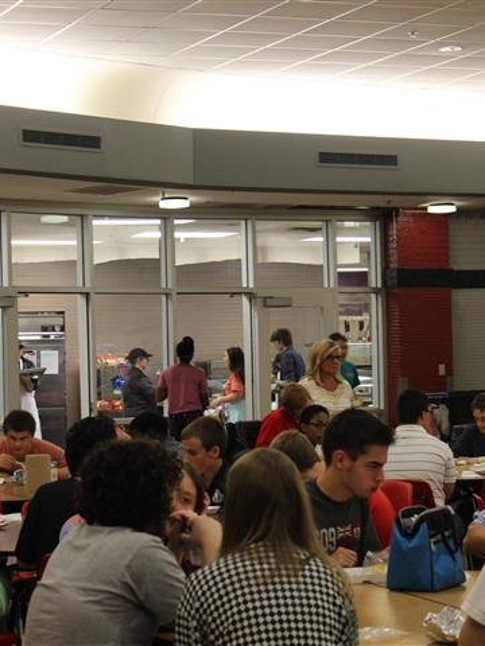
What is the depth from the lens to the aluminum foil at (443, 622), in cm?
363.7
